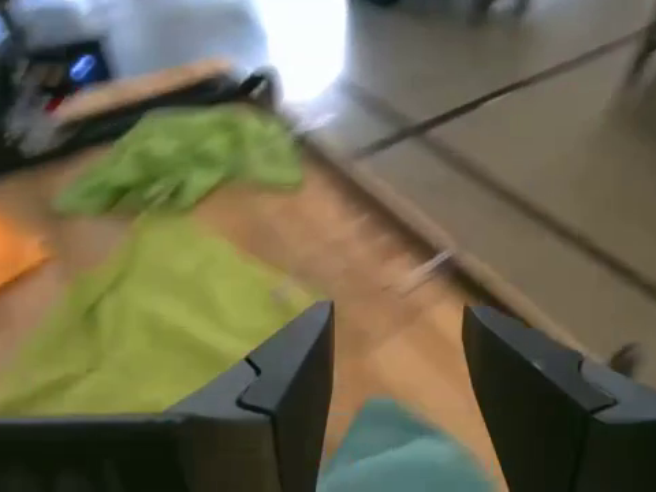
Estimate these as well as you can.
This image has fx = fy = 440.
Q1. Guess how far the spot at (494, 69) is from the lens. Tell me briefly.
A1. About 2.62 m from the camera.

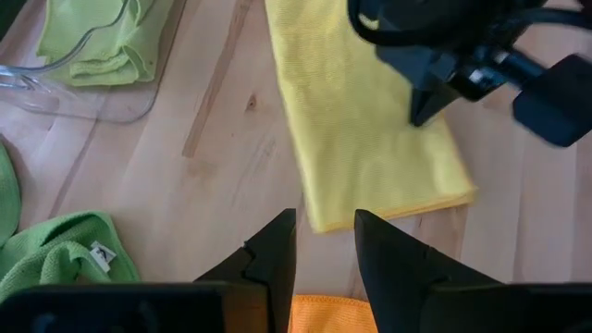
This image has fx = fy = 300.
Q2. Guess how far the spot at (109, 275) is from the lens. Tell me briefly.
A2. About 0.23 m from the camera.

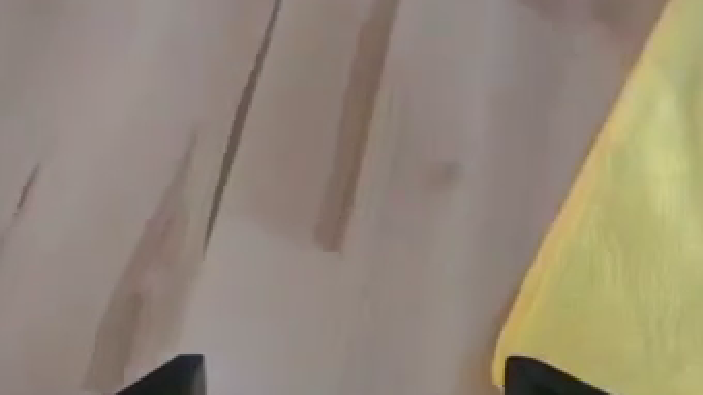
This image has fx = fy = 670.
Q3. Guess how far the spot at (218, 319) is from the lens. Tell me briefly.
A3. About 0.20 m from the camera.

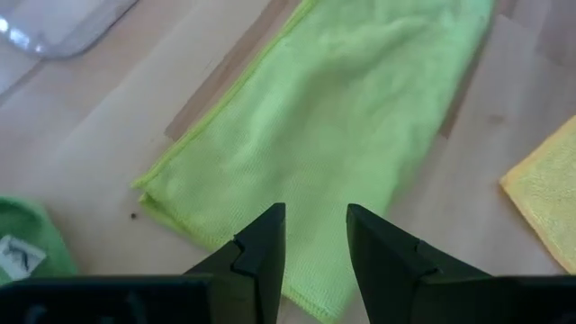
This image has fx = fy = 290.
Q4. Guess how far the spot at (93, 137) is from the lens. Tell me briefly.
A4. About 0.18 m from the camera.

